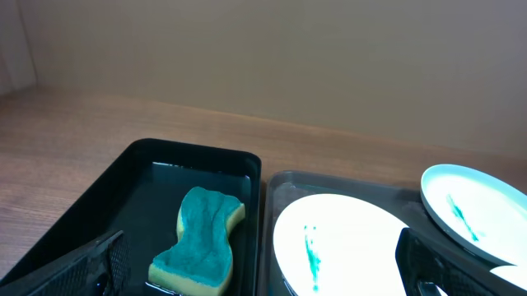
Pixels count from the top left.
side offset the sponge at (191, 270): Left 2.4 inches
the white plate at (352, 229) offset from gripper (L/R): Right 4.5 inches
TCP to the white plate at (352, 229) along tool axis: 7.5 inches
